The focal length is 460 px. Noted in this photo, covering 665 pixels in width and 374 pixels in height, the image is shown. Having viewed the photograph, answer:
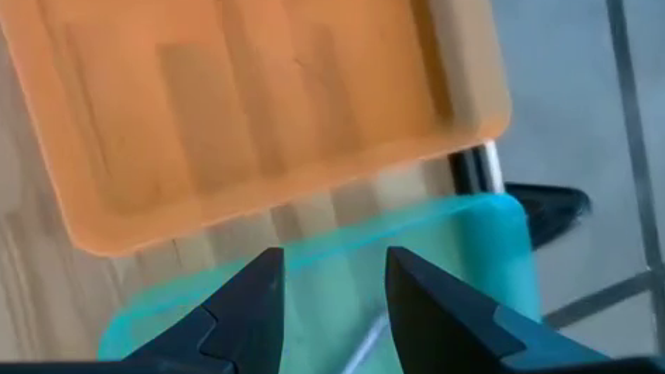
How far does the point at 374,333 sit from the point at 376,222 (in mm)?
80

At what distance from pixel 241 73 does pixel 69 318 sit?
0.183 meters

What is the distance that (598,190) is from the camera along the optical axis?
1.553m

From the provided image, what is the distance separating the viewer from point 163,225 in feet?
0.913

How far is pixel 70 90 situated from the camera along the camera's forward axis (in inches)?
10.05

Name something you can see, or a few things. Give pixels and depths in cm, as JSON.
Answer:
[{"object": "thin stick", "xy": [357, 357], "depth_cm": 32.8}, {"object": "orange bin", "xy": [234, 89], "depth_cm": 29.0}]

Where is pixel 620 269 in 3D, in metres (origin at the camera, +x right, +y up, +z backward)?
(0.975, -0.280, -1.610)

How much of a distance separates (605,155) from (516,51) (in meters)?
0.485

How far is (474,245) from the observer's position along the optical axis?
344mm

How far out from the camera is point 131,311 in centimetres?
27.3

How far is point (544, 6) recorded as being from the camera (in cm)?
142.8

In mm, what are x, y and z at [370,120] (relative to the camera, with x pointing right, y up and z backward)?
(26, 47, -326)

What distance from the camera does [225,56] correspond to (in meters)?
0.287

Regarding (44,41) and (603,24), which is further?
(603,24)

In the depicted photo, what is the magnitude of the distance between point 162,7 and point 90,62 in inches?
2.15

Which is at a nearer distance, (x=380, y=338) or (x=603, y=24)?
(x=380, y=338)

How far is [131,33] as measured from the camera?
26.6cm

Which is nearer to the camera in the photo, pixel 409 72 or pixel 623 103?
pixel 409 72
